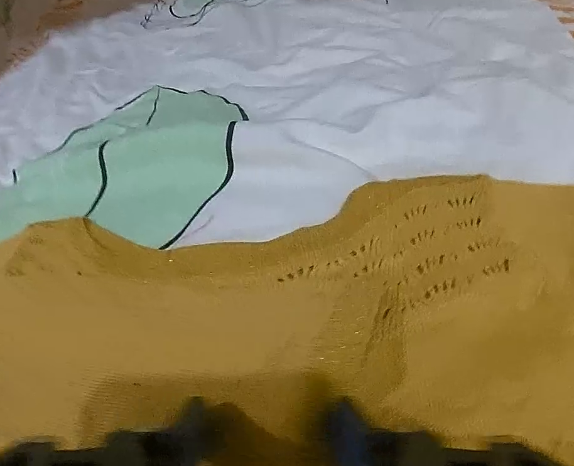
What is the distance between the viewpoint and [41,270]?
0.246 m

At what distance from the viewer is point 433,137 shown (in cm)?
25.8

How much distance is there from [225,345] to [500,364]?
0.102 metres

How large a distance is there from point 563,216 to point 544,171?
40 mm

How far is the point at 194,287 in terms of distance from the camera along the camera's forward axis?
0.666ft

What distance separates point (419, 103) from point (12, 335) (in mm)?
269

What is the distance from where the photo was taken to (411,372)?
5.90 inches

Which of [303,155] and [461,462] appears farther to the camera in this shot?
[303,155]

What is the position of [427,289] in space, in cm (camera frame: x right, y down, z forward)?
(5.5, 2.1, 17.6)

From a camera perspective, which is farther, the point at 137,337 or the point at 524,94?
the point at 524,94

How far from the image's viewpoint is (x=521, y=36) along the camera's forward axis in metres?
0.348

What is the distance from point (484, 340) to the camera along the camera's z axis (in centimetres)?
15.3

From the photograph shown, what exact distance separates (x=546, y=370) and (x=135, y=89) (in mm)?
432

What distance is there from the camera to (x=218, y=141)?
27.7 centimetres

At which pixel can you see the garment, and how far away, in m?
[203, 330], 0.182 m

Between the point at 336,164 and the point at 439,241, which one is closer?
the point at 439,241

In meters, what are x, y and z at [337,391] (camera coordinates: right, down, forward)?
(0.017, 0.052, 0.148)

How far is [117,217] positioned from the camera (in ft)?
0.921
